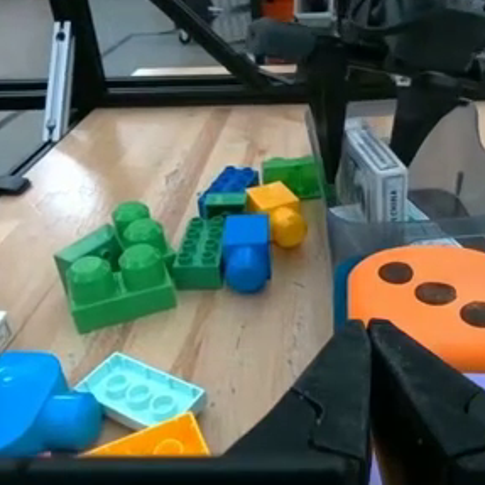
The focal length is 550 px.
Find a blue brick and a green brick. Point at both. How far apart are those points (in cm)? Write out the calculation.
Blue brick: pixel (245, 239), depth ≈ 37.1 cm
Green brick: pixel (196, 267), depth ≈ 36.8 cm
Difference across the image ≈ 3.8 cm
Depth difference = 37.1 - 36.8 = 0.3 cm
Straight-line distance = √(difference across the image² + depth difference²) = √(3.8² + 0.3²) = 3.8 cm
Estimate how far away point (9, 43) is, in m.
3.761
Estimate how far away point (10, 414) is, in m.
0.248
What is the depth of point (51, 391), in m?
0.263
